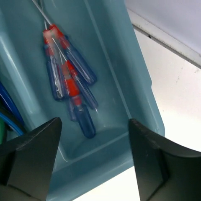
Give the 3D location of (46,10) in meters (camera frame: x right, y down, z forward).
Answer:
(-0.078, -0.131, 0.237)

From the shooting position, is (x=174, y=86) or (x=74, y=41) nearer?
(x=74, y=41)

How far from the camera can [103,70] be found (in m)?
0.23

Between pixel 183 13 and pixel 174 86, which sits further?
pixel 174 86

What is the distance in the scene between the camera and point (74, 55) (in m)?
0.24

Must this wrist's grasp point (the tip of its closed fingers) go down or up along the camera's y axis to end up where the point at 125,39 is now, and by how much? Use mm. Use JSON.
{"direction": "up", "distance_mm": 88}

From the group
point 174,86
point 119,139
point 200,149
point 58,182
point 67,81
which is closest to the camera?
point 58,182

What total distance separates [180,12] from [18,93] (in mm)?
266

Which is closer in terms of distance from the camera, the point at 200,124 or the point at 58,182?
the point at 58,182

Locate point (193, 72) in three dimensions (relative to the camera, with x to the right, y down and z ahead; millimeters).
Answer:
(185, -56, 323)

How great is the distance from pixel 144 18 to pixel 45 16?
0.17 m

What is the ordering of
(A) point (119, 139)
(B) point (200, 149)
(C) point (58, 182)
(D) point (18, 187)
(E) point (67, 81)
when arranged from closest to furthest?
(D) point (18, 187)
(C) point (58, 182)
(A) point (119, 139)
(E) point (67, 81)
(B) point (200, 149)

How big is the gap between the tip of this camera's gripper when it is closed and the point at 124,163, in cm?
7.5

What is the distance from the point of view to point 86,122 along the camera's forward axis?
0.814 feet

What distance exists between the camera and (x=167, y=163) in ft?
0.21

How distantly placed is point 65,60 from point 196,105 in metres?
0.27

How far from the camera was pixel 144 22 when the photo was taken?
29.9cm

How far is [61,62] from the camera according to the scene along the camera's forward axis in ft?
0.78

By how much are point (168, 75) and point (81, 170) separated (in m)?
0.23

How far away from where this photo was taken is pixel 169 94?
12.20 inches

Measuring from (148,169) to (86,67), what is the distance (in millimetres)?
182

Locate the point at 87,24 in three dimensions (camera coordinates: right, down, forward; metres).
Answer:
(-0.017, -0.103, 0.222)

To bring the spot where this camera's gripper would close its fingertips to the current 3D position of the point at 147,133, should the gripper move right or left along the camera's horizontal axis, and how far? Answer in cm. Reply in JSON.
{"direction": "right", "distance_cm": 3.6}

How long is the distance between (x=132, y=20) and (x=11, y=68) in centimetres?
22.3

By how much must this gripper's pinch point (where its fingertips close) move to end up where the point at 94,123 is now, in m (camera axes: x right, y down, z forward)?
(-0.004, 0.017, 0.107)

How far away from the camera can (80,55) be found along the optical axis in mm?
243

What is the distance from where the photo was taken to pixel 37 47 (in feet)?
0.77
